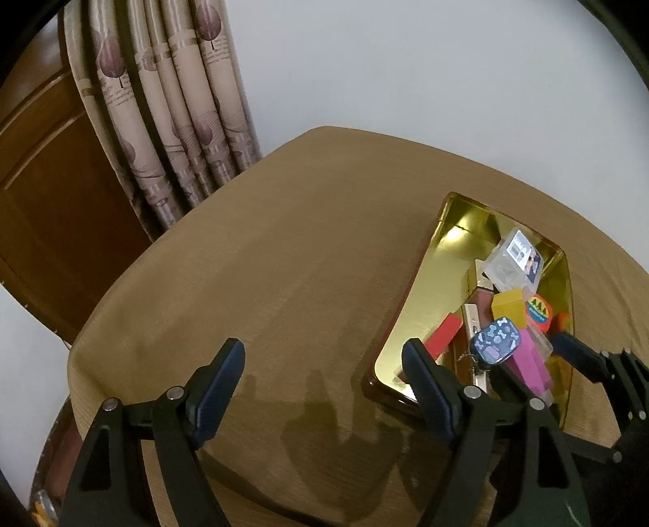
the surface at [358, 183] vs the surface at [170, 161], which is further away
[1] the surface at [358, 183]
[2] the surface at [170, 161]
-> 2
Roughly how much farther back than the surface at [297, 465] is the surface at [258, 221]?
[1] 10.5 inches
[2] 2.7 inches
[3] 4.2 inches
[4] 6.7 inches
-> 4
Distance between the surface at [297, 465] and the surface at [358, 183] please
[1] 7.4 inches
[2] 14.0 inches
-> 2
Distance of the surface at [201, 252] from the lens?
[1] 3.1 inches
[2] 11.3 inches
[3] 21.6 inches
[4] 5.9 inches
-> 2
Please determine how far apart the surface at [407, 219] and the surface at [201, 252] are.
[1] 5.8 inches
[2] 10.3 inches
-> 2
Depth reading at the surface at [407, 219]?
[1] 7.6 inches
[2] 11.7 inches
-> 2
